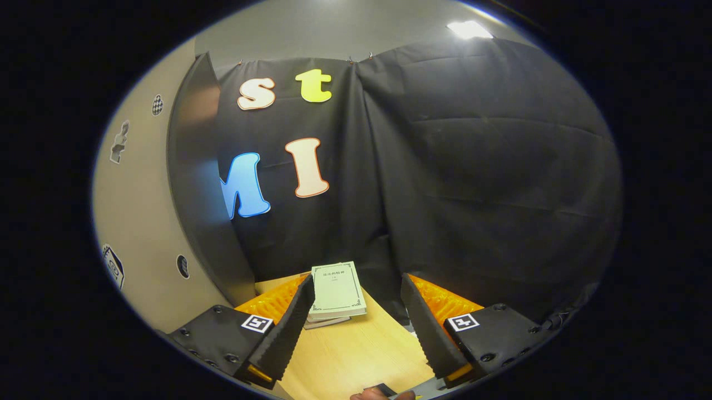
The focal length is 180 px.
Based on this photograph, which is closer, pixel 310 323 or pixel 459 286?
pixel 310 323

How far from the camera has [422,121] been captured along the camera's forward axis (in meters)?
0.648

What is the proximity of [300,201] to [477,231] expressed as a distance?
0.767 meters

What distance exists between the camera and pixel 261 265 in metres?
0.723

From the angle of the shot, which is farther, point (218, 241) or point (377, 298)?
point (377, 298)

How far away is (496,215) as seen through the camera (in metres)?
0.489

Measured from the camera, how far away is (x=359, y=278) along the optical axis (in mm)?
933

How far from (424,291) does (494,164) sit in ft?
1.985

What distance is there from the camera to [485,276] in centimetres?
51.6

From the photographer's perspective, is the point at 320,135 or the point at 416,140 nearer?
the point at 416,140

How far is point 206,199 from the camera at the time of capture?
1.058ft

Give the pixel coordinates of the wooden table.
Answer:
(356, 355)

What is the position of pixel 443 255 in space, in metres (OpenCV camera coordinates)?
(0.362, 0.242, 0.661)

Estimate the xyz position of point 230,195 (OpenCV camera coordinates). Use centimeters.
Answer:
(-52.5, -4.3, 60.4)

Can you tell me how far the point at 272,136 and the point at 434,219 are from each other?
814 mm

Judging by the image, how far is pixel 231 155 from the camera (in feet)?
1.932

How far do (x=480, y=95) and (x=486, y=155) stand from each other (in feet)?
0.921

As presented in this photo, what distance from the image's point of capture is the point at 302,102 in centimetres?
74.7
